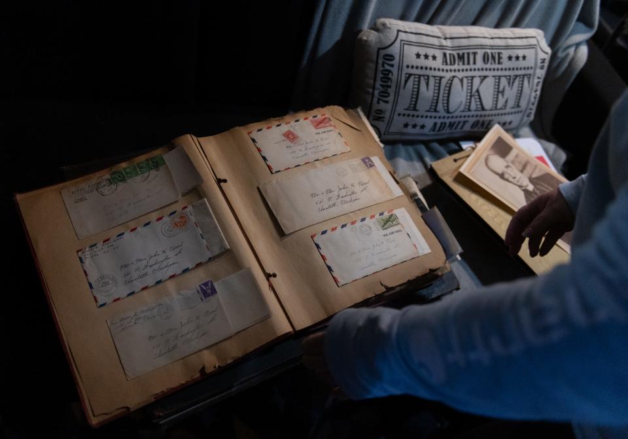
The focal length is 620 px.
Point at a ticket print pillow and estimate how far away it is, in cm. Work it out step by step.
Position in the image: (446, 79)
Edge pixels: (354, 81), (544, 75)
Span in the image = sqrt((544 - 354)^2 + (81 - 75)^2) = 190 px
Actual span ≈ 32.0 cm
Distance = focal length * actual span / span in the image = 620 * 32.0 / 190 = 104.4 cm
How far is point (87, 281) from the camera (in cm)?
70.5
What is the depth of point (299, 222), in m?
0.779
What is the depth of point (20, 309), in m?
0.761
